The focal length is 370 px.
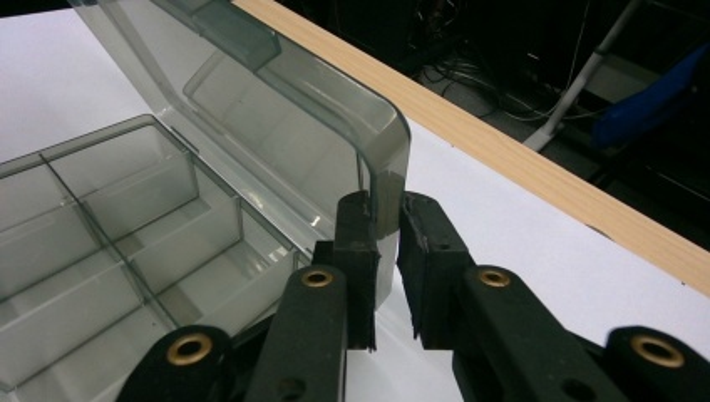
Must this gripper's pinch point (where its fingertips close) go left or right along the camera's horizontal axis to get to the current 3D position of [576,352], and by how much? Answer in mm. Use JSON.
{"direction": "right", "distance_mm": 23}

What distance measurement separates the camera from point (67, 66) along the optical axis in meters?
0.33

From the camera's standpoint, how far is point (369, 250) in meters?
0.07

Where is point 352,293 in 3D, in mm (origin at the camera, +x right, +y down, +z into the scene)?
(0, 19, 74)

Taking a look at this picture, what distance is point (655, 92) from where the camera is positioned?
0.75 metres

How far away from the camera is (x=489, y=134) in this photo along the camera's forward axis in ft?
1.31

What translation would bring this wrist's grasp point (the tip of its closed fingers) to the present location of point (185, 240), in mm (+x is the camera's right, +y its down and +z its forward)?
(-99, 15, 80)

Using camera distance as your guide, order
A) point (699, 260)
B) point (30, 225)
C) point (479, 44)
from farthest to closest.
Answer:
point (479, 44) > point (699, 260) > point (30, 225)

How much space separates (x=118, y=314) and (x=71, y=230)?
5.2 cm

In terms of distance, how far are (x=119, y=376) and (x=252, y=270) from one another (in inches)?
3.19

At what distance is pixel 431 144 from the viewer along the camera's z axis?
33.6 cm

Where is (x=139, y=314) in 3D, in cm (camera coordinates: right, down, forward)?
(-11.5, 6.1, 19.3)

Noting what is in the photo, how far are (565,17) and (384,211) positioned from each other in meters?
1.74

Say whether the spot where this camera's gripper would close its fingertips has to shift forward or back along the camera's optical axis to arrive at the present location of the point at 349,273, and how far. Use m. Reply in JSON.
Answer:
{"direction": "back", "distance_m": 0.039}

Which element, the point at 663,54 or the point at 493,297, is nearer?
the point at 493,297

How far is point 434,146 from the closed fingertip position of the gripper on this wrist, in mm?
239

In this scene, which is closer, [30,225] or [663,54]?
[30,225]

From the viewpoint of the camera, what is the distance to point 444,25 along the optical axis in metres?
1.74

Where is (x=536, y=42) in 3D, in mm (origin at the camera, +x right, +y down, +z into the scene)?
(746, -645, 1480)

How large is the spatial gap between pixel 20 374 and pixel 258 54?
0.18 m

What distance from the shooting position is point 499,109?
164.8cm

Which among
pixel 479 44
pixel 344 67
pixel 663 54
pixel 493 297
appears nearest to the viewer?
pixel 493 297

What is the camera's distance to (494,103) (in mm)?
1677

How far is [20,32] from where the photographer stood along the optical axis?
0.35 meters

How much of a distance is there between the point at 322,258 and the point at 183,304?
156 millimetres

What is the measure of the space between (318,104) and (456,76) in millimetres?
1873
